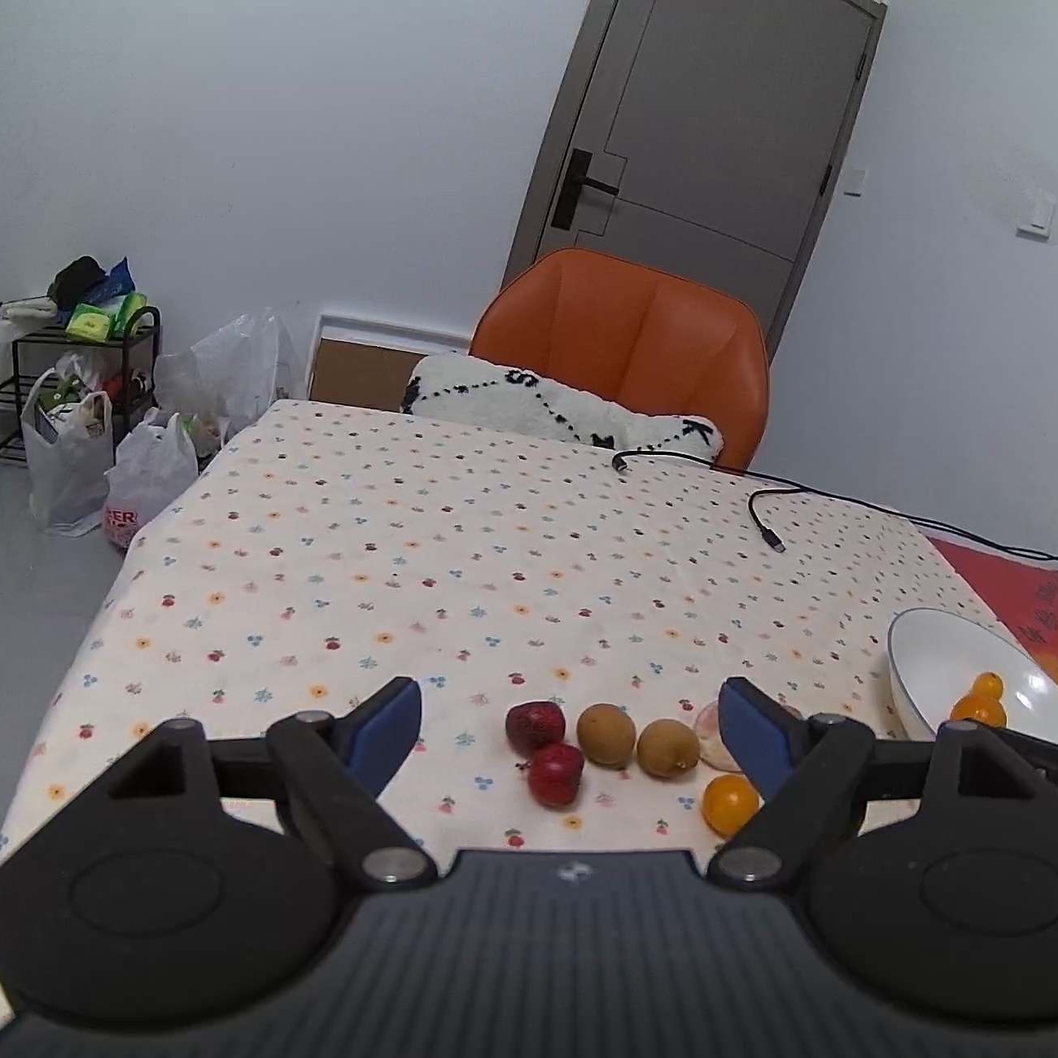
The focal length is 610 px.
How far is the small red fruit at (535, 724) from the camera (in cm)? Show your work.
Actual size ≈ 2.4 cm
Endpoints: (507, 737), (562, 713)
Size in pixels = √((562 − 507)² + (737 − 713)²) = 60 px
Distance from the camera = focal length × actual size / size in pixels = 610 × 2.4 / 60 = 24.4 cm
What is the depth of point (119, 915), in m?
0.040
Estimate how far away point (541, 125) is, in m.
1.323
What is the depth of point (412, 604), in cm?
30.2
